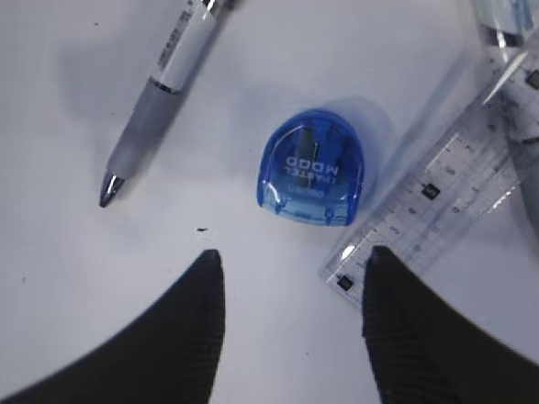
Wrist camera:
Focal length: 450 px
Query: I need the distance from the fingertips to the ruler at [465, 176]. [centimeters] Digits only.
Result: 7.8
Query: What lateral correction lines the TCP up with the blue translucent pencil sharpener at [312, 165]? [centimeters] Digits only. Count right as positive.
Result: +0.9
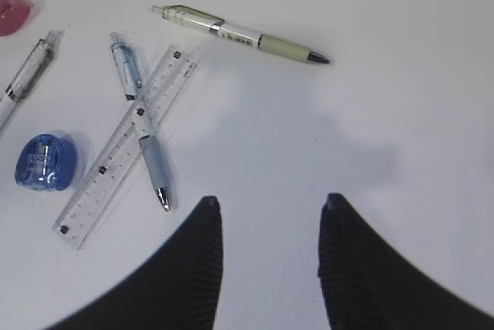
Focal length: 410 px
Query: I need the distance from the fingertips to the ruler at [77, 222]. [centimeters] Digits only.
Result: 22.9
